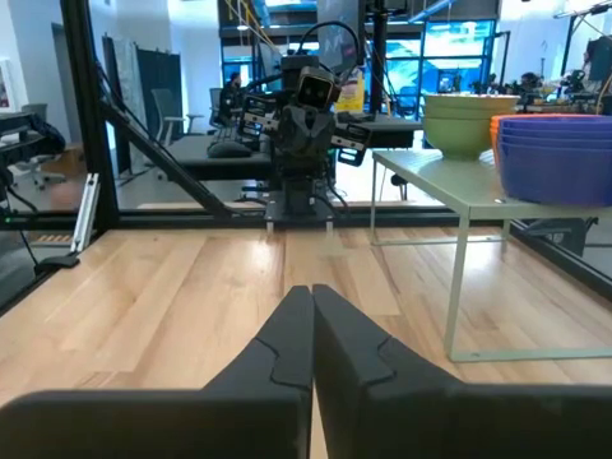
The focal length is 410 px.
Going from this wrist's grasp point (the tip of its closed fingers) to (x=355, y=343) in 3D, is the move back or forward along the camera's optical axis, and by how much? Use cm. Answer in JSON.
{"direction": "back", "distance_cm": 3.6}

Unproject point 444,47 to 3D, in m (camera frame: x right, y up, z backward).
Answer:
(1.306, 1.730, -4.070)

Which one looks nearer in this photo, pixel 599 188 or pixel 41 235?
pixel 599 188

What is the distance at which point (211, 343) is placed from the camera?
0.422m

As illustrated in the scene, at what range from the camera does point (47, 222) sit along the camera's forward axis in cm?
75.9

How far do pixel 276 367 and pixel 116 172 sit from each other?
815mm

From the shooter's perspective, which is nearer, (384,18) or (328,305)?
(328,305)

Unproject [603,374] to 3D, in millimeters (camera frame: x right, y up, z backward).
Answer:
(268, -131, -394)

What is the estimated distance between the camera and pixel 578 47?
3741 mm

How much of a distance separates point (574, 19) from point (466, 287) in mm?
4230

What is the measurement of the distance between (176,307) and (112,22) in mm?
5136

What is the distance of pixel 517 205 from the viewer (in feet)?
1.164

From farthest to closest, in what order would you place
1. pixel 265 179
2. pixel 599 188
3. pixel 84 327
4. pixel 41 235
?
pixel 265 179
pixel 41 235
pixel 84 327
pixel 599 188

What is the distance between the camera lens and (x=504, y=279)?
0.572 metres

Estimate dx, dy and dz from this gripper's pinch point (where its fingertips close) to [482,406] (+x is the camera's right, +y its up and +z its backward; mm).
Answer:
(14, 4, 72)

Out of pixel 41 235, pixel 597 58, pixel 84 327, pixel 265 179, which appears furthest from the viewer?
pixel 597 58

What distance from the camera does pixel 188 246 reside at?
0.679 meters

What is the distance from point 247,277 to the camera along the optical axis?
57.1 cm

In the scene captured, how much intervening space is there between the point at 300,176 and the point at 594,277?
0.452 m

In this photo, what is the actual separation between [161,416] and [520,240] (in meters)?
0.768

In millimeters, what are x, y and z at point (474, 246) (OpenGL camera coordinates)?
(268, -28, -686)

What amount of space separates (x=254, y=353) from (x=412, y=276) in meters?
0.538

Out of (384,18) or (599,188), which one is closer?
(599,188)

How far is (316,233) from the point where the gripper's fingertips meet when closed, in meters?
0.632

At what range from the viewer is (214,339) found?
0.429m

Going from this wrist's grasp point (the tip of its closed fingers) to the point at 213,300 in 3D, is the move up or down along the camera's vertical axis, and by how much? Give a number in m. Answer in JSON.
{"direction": "down", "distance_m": 0.069}

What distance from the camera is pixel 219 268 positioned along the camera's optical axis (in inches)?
23.51
